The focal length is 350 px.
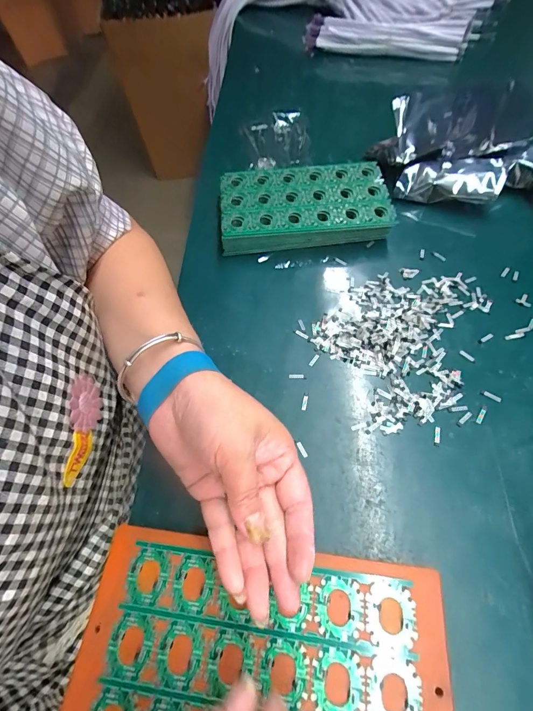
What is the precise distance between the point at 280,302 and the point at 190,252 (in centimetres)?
13.3

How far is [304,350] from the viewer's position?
36.0 centimetres

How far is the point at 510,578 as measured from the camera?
0.819ft

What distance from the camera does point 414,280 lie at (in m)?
0.396

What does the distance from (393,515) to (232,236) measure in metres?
0.325

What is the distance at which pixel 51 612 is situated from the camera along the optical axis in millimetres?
259

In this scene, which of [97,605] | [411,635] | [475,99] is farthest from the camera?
[475,99]

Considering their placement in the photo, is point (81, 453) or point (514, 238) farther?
point (514, 238)

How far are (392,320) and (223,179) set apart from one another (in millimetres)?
283

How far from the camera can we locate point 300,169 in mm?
451

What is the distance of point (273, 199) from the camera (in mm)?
428

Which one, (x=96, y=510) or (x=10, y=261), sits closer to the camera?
(x=10, y=261)

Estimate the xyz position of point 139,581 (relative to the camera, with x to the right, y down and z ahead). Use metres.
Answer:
(-0.091, 0.162, 0.251)

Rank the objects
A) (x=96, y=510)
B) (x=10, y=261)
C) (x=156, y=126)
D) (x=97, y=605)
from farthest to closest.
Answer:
(x=156, y=126), (x=96, y=510), (x=97, y=605), (x=10, y=261)

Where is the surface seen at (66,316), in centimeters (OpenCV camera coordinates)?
(-12.7, -2.4, 22.2)

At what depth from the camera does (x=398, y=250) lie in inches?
17.25

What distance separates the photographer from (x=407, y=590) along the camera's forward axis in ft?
0.783

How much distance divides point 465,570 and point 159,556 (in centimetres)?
22.5

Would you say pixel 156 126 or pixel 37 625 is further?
pixel 156 126

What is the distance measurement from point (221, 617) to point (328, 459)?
0.139m

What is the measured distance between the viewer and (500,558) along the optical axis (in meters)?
0.256

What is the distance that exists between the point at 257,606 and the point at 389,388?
213 mm

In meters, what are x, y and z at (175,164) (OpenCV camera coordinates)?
(-0.397, -0.832, 1.516)
